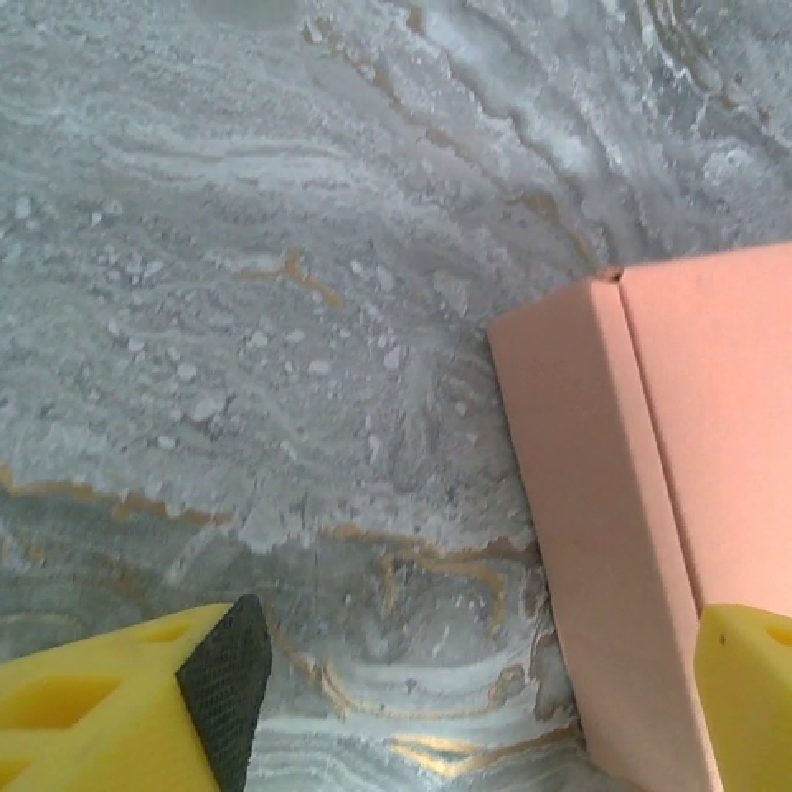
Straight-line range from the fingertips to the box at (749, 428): 62mm.
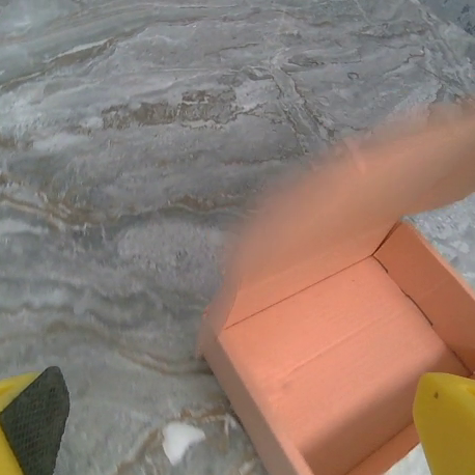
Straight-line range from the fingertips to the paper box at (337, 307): 188mm.
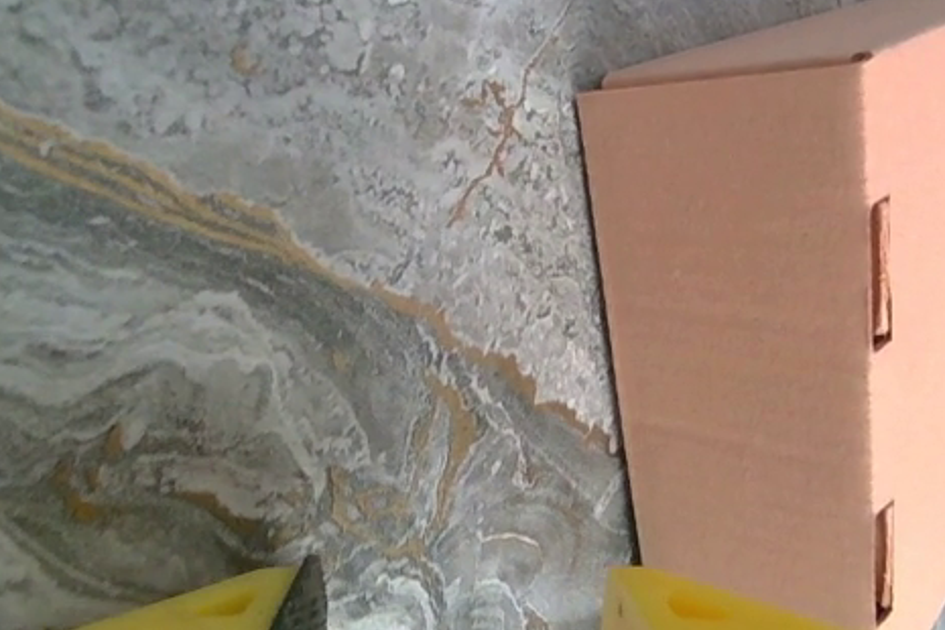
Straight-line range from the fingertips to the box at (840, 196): 68mm.
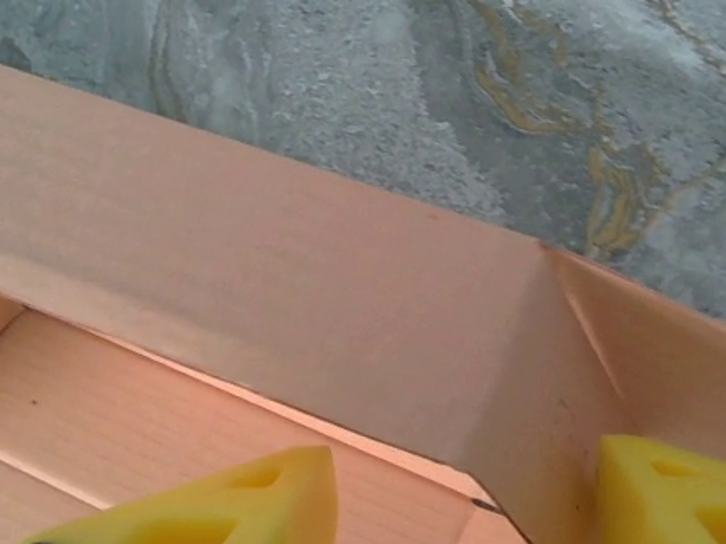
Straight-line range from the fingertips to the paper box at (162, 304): 47mm.
